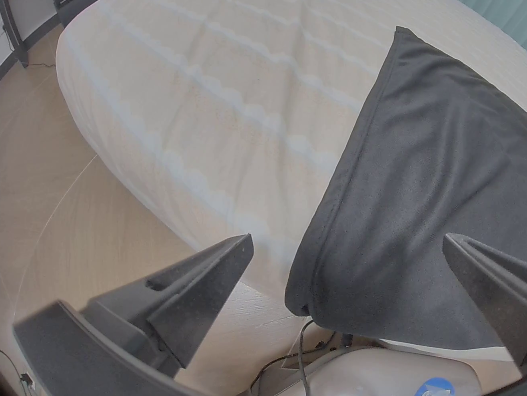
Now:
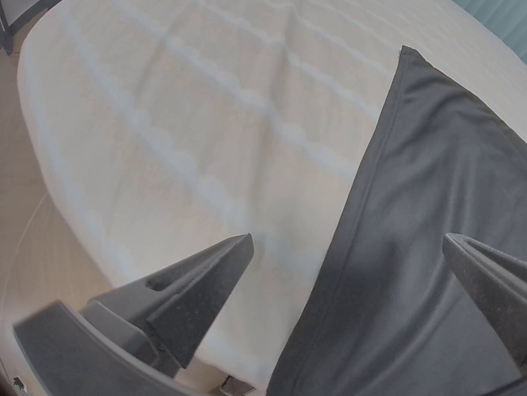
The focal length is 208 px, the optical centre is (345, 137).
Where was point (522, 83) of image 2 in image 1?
[519, 63]
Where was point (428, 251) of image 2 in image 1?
[425, 167]
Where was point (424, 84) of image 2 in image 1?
[416, 53]
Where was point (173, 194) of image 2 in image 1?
[221, 115]
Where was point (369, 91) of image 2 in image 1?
[369, 57]
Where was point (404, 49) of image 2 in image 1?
[398, 28]
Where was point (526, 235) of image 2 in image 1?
[523, 178]
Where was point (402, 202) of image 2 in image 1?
[400, 129]
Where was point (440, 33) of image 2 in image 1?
[433, 20]
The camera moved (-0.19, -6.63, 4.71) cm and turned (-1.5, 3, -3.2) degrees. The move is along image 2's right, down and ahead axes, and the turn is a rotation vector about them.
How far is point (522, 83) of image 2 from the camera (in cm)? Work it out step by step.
Match in image 1: (519, 63)
Lens distortion: too large to triangulate
Depth by eye ≈ 63.4 cm
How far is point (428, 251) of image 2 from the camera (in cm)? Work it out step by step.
Match in image 1: (425, 167)
Lens distortion: too large to triangulate
Depth by eye ≈ 15.2 cm
